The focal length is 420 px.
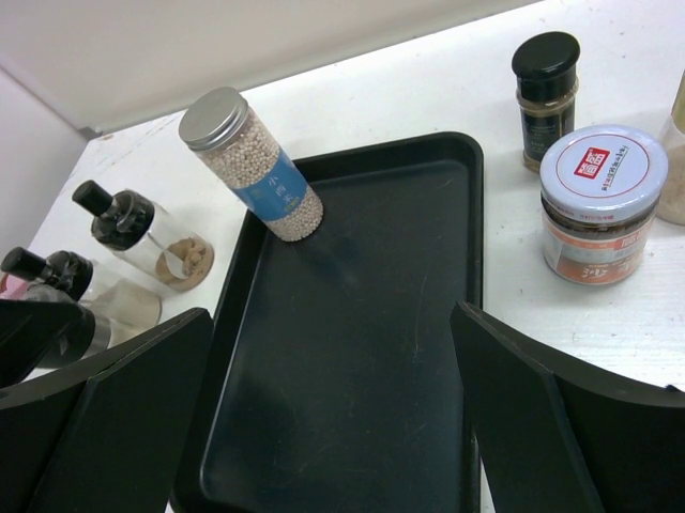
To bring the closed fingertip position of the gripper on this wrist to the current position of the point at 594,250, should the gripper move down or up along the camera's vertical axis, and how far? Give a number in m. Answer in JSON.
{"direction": "up", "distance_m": 0.025}

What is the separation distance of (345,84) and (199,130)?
266 mm

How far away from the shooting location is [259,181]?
354mm

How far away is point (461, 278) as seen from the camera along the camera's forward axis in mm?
334

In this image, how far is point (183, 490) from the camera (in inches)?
12.96

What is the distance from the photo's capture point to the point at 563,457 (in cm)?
7.3

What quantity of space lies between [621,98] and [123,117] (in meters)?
0.791

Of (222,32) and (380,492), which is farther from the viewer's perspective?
(222,32)

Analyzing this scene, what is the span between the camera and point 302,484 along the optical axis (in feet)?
1.005

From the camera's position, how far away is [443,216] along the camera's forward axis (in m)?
0.370

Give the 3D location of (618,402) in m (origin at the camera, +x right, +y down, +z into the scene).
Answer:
(0.040, 0.021, 0.061)

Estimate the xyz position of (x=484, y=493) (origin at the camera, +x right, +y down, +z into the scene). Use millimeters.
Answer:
(85, 142, 253)

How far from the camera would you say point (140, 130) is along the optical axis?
0.706 meters

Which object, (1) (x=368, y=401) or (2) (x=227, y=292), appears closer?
(1) (x=368, y=401)

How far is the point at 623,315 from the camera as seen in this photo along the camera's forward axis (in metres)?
0.275

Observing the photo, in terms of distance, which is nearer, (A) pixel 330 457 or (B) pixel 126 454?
(B) pixel 126 454

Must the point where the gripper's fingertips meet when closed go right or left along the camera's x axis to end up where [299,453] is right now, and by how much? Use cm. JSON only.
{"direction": "left", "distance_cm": 2.9}

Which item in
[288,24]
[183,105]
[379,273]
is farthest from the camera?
[183,105]

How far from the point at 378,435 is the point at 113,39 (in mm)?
685

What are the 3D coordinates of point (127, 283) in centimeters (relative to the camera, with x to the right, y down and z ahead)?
(-22.5, 2.4, 43.5)

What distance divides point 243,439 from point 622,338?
0.290 meters

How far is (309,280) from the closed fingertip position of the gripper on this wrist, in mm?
248

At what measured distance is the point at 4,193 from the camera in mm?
706

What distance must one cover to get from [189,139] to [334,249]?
15.9cm

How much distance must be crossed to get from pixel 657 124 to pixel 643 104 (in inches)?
1.02

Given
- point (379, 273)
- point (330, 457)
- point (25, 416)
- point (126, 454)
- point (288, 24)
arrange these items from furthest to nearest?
1. point (288, 24)
2. point (379, 273)
3. point (330, 457)
4. point (126, 454)
5. point (25, 416)

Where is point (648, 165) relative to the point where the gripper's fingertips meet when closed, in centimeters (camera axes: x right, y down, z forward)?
(16.5, -6.9, 7.0)
